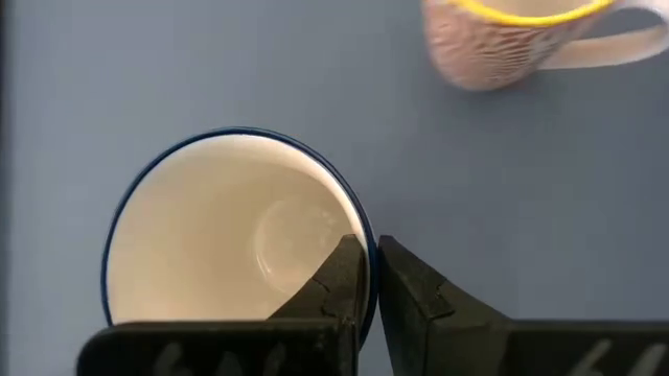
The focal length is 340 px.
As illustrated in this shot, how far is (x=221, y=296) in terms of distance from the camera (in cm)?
13.9

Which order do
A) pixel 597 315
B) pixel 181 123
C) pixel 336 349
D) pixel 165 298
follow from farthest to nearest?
pixel 181 123 → pixel 597 315 → pixel 165 298 → pixel 336 349

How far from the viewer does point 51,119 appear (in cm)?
30.5

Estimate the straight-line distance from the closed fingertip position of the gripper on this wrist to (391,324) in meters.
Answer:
0.030

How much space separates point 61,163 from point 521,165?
376 mm

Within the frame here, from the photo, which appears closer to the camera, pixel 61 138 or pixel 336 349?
pixel 336 349

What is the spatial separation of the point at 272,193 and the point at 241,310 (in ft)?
0.167

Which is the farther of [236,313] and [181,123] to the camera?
[181,123]

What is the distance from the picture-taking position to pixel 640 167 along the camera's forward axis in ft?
0.674

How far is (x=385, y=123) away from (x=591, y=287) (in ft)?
0.548

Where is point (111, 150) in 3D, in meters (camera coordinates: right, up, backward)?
(-0.195, 0.035, -0.289)

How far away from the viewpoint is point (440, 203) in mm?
230

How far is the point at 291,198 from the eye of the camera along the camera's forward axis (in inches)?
5.95

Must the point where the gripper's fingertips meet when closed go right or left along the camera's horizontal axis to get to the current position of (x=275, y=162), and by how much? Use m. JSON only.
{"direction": "left", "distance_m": 0.033}

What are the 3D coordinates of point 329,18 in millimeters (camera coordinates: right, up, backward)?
(-6, 130, -254)

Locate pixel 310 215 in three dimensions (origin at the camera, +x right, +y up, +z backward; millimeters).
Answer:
(-12, -11, -152)

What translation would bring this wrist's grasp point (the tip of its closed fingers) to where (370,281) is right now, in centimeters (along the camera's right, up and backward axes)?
(-0.1, -0.6, 1.7)

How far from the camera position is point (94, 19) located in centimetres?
30.2

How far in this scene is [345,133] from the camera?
24.6cm

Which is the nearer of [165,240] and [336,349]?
[336,349]

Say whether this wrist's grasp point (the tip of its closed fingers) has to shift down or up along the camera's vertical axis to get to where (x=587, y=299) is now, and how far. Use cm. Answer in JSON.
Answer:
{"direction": "down", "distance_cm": 4.8}

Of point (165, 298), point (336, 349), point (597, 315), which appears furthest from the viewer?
point (597, 315)

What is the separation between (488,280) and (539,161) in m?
0.084

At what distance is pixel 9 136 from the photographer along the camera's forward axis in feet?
1.032

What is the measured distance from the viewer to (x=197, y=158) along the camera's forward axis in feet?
0.381

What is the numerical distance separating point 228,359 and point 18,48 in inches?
17.06

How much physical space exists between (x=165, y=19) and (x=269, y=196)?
0.234m
